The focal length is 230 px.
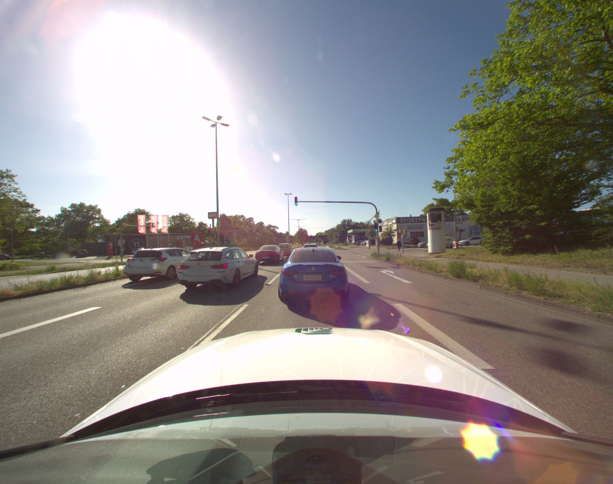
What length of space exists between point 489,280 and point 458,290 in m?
1.21

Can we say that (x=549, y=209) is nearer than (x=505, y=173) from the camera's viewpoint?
Yes

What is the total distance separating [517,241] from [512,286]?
7.82m

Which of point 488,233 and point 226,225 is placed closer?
point 488,233

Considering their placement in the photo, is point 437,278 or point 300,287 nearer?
point 300,287

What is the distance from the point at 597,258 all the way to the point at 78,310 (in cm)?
1687

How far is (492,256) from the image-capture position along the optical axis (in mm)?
13346

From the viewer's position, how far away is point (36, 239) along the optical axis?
65.8m

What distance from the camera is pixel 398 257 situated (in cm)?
1701

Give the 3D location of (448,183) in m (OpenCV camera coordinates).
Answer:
(13.73, -5.59, 22.79)

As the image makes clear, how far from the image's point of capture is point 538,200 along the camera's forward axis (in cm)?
1047

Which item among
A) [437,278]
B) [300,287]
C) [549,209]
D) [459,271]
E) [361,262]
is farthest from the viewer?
[361,262]

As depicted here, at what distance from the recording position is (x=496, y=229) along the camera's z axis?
42.8 feet

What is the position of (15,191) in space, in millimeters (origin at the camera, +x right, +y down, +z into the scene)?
(-24727, -4034, 19198)

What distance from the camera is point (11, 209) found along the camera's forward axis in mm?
18911

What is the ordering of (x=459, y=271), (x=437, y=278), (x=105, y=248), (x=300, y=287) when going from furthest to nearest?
(x=105, y=248), (x=437, y=278), (x=459, y=271), (x=300, y=287)

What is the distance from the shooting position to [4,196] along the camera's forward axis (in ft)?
65.5

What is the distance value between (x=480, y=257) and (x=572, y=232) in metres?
3.91

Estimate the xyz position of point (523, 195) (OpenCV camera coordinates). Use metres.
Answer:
(10.29, -2.17, 11.11)

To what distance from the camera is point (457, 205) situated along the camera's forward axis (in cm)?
1648

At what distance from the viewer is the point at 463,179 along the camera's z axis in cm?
1215

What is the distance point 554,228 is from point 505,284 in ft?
23.4

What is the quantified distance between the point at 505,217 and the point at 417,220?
1673 inches
